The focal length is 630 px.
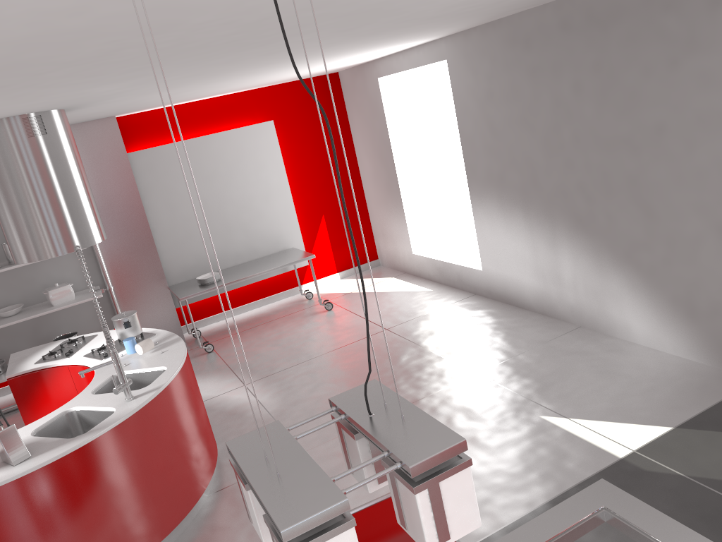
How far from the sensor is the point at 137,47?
239 centimetres

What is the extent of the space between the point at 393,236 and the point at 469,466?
7.07m

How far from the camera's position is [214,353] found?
667 centimetres

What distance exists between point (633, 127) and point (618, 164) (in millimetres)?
306

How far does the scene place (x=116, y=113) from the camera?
249 inches

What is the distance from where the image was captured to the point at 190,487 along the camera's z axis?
151 inches

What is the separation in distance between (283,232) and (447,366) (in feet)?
10.6

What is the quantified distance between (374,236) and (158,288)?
9.67ft

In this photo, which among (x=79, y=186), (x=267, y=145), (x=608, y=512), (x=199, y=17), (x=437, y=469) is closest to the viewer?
(x=437, y=469)

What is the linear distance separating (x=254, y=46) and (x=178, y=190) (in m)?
4.08

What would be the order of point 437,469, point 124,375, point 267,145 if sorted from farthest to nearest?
point 267,145, point 124,375, point 437,469

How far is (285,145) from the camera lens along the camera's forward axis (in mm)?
7787

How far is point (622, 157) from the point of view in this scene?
4.41 m

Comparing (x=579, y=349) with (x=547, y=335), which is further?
(x=547, y=335)

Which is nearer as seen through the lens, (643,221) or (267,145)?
(643,221)

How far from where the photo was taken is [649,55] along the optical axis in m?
3.97

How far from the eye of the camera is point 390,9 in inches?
116

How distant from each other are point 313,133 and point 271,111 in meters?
0.60

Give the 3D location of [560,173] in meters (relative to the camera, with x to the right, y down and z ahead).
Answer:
(1.59, -0.78, 5.00)

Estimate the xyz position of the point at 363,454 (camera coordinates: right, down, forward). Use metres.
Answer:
(0.00, 0.32, 1.10)

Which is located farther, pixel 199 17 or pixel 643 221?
pixel 643 221

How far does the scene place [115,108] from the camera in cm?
545

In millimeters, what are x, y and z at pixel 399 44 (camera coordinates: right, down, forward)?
(332, -1959, 5404)
